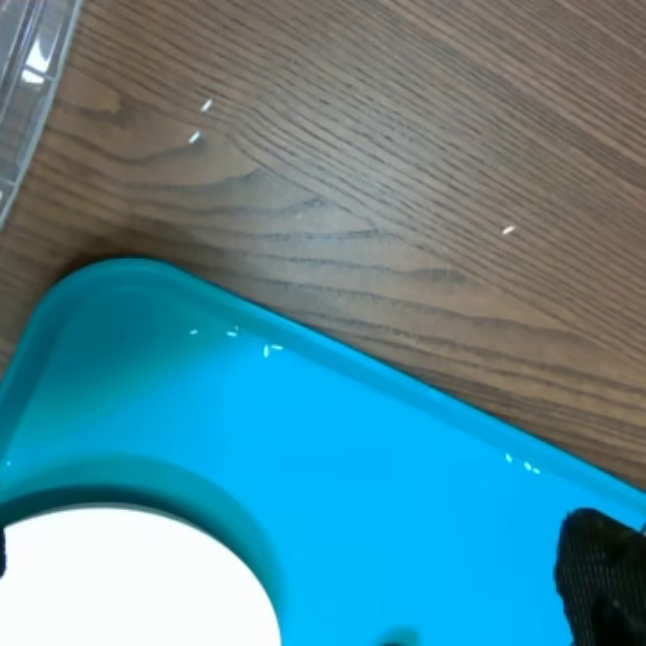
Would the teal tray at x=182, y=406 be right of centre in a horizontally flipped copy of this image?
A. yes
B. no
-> A.
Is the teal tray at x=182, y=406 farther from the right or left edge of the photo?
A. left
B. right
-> B.
